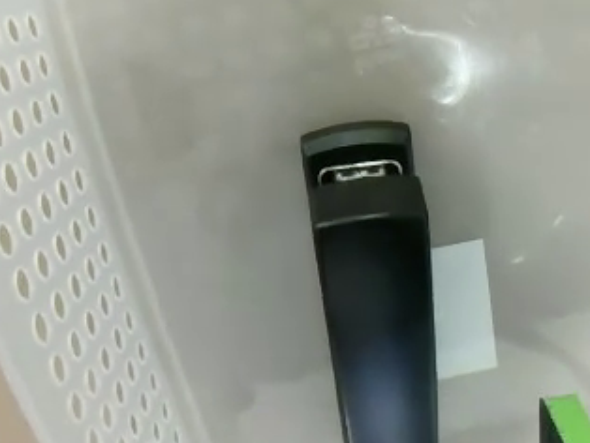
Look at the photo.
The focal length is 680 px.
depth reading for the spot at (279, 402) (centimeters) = 22
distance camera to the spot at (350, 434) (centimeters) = 18
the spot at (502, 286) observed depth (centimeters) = 21
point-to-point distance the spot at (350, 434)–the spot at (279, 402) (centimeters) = 5
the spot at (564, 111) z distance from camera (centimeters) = 20
